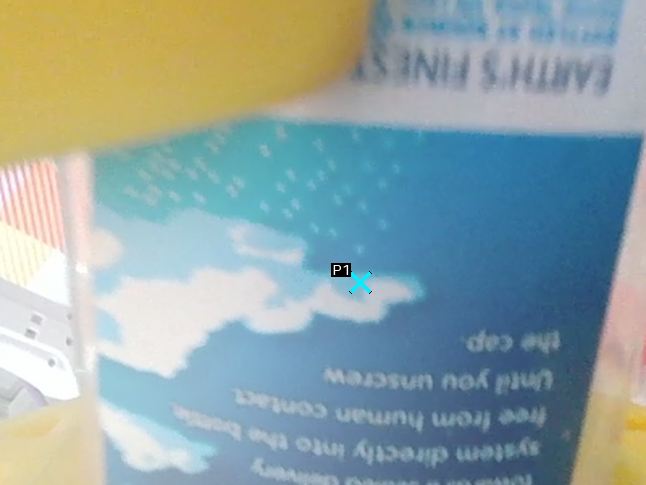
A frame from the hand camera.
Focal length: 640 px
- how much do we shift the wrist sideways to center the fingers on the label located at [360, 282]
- 2 mm to the right
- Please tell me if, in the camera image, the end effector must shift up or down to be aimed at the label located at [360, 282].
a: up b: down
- a: up
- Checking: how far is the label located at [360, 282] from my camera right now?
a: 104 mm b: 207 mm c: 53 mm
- c: 53 mm
